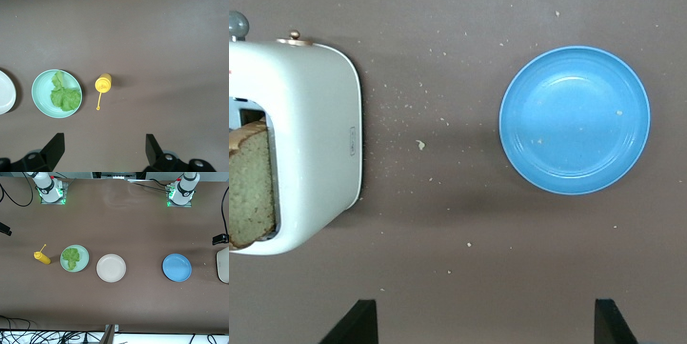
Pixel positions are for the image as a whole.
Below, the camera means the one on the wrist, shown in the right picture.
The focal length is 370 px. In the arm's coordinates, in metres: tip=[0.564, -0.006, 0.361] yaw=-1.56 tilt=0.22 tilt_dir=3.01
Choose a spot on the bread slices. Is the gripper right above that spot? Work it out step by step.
Bread slices: at (240, 187)
Spot straight below the gripper: (510, 134)
Error right in the image ≈ -0.238 m
Error up in the image ≈ -0.004 m
Image right, in the arm's axes = (cos(yaw), sin(yaw)) = (cos(-1.56), sin(-1.56)) = (0.011, -1.000)
Image up, in the arm's axes = (-sin(yaw), cos(yaw)) = (1.000, 0.011)
Move = error right × image right + error up × image up = -0.238 × (0.011, -1.000) + (-0.004) × (1.000, 0.011) = (-0.007, 0.238) m
New position = tip + move = (0.564, -0.006) + (-0.007, 0.238) = (0.557, 0.232) m
Distance to move = √((-0.007)² + 0.238²) = 0.238 m
Lined up (within 0.02 m)? 0.238 ≥ 0.02, so no
